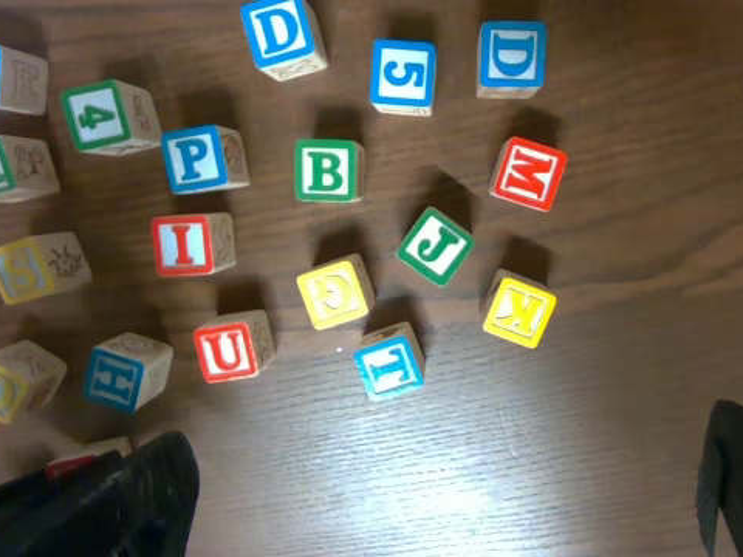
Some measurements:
[request] how far away is the yellow block near 519,314 from the camera in this shot
Report lengths in centimetres.
[reply] 25.9cm, roughly.
[request] How far would my fingertips travel in a straight line to get to the green-faced cube near 435,246 (centimetres)?
[reply] It measures 16.7cm.
[request] In this wrist-cam shot, is the yellow block near 519,314 on the left or the right side of the fingers?
[reply] From what I can see, right.
